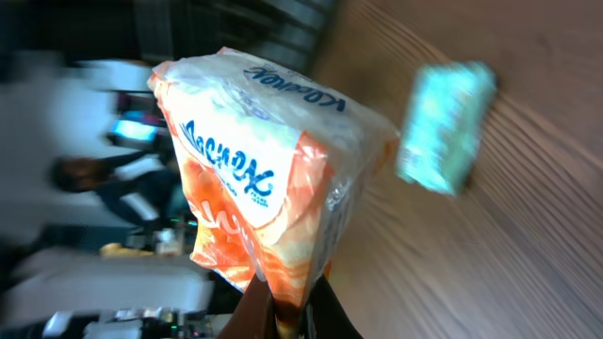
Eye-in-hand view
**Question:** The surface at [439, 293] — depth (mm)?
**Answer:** 291mm

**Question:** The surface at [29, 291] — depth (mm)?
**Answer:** 319mm

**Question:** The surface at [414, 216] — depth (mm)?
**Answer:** 331mm

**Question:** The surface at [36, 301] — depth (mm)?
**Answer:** 326mm

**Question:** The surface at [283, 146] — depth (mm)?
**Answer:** 66mm

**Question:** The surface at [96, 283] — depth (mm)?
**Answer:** 353mm

